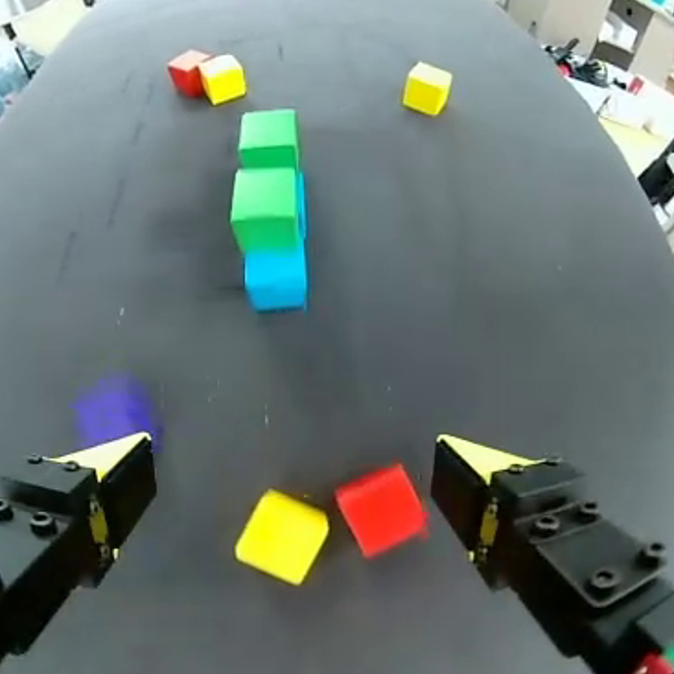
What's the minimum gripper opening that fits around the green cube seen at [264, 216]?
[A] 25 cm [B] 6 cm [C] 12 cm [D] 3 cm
D
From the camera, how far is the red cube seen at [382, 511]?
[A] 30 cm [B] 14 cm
B
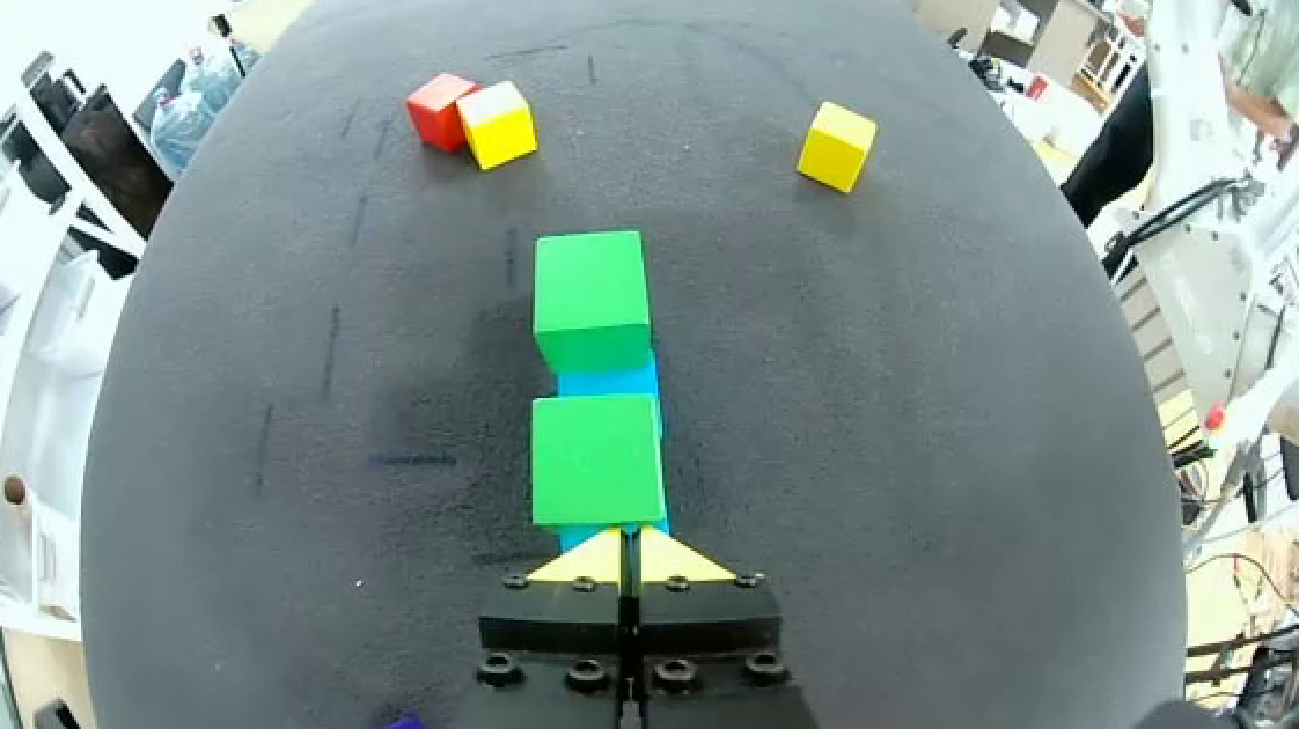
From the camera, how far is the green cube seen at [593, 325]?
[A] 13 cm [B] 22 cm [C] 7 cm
A
